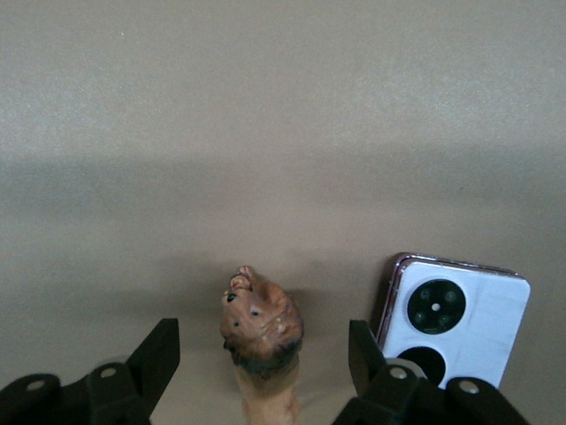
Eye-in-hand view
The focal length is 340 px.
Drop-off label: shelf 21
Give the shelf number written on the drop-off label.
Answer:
Shelf 21
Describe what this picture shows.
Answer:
A small brownish animal figurine and a pale phone lie on a plain beige surface, with two gripper jaws at the bottom edge.
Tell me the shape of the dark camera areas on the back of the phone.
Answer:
They are round.
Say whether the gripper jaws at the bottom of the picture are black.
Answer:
Yes, they are black.
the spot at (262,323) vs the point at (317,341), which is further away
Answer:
the point at (317,341)
